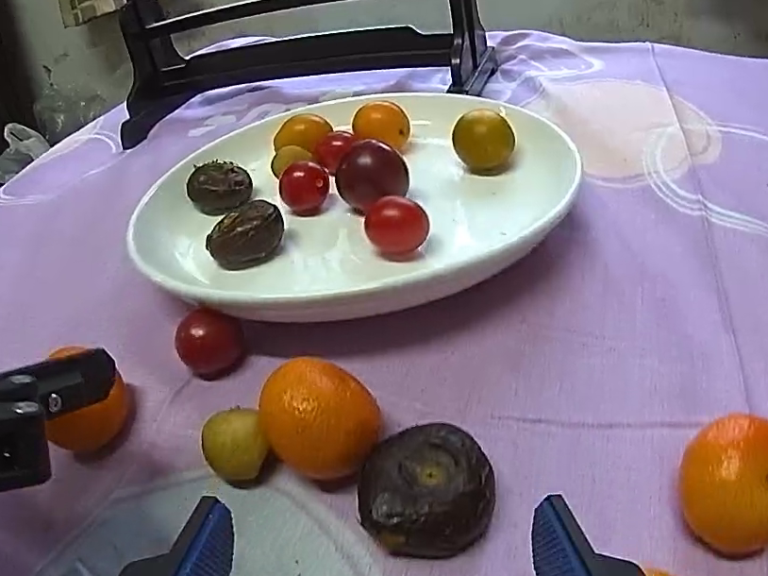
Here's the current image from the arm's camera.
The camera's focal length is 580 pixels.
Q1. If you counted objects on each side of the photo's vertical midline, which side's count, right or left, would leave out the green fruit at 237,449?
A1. right

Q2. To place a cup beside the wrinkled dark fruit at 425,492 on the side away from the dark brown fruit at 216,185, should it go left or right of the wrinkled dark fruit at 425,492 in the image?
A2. right

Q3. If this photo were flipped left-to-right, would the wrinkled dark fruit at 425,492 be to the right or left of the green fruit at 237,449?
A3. left

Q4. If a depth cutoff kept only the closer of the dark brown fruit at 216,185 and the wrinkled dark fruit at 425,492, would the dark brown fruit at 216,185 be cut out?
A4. yes

